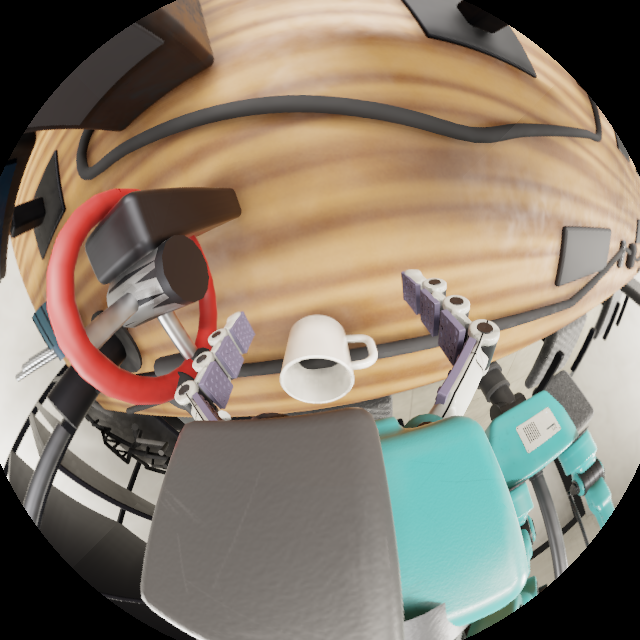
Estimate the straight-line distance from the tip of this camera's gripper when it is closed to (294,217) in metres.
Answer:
0.139

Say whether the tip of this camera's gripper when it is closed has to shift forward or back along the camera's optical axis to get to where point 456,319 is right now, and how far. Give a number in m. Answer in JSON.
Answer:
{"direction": "back", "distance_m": 0.068}

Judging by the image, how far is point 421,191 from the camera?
206 millimetres

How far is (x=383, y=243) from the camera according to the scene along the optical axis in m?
0.245

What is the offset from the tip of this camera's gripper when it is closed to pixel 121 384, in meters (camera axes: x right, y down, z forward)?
(-0.104, 0.044, -0.079)

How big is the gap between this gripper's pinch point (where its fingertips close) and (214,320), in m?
0.101

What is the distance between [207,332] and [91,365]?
0.109 m

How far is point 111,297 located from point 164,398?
0.263 ft

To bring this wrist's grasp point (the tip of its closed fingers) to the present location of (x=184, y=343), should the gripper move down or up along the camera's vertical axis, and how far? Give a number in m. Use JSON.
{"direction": "down", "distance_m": 0.029}

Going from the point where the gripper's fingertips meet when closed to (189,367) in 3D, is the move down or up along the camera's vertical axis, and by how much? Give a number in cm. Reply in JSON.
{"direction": "down", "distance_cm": 4.6}

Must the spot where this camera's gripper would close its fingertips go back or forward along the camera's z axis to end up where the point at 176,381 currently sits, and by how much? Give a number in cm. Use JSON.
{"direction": "back", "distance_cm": 3.6}

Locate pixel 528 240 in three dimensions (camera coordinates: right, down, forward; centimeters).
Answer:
(36.4, -13.9, 22.0)

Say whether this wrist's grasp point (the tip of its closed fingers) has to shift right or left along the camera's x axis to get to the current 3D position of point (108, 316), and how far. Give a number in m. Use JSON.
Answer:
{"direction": "left", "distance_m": 0.115}

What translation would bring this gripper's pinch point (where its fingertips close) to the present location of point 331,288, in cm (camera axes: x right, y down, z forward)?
(1.3, -3.1, 13.0)

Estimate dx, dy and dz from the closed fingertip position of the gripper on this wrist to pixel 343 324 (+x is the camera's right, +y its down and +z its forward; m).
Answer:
(0.033, 0.018, 0.161)

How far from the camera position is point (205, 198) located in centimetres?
13.9

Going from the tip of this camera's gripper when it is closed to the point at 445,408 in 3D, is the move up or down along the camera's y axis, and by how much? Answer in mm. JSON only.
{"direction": "down", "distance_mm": 40}

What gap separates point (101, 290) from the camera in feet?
0.865

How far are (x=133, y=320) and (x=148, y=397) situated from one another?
0.057 meters

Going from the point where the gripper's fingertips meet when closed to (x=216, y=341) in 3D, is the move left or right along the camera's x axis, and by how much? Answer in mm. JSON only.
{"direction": "left", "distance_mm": 68}
